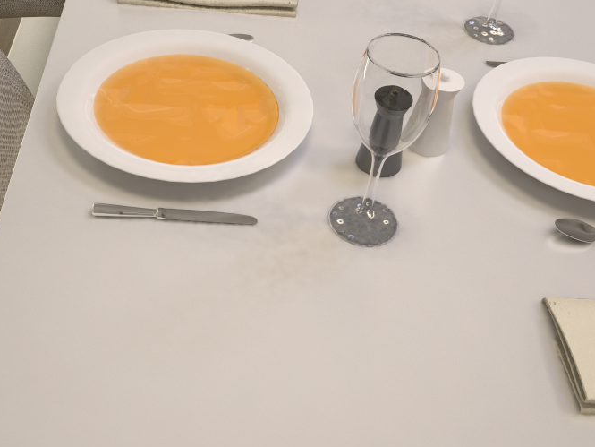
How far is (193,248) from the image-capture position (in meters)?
0.87

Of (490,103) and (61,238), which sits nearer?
(61,238)

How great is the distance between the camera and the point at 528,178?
1022 millimetres

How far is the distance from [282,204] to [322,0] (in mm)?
493

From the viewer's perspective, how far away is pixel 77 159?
95 centimetres

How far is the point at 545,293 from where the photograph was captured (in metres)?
0.88

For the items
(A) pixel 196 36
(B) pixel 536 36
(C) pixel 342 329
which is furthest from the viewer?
(B) pixel 536 36

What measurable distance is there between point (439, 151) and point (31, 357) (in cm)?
56

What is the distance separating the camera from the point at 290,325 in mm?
808

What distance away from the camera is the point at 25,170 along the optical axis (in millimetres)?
927

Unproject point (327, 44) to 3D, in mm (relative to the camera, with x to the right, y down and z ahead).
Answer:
(46, -270, 1197)

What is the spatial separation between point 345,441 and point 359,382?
0.22ft

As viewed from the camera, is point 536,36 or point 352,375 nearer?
point 352,375

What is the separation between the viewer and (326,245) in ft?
2.94

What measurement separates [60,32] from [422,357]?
0.71 metres

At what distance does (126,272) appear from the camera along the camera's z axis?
2.74ft

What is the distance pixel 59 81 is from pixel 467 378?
651mm

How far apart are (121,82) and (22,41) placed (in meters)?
1.52

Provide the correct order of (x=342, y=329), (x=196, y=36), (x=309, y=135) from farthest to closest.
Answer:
(x=196, y=36) > (x=309, y=135) > (x=342, y=329)

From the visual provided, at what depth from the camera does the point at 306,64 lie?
1152 mm

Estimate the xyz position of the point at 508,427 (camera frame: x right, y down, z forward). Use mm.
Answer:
(201, 194, 751)

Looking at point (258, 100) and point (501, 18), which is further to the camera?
point (501, 18)

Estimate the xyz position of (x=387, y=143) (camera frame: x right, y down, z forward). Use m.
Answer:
(0.09, -0.08, 0.80)
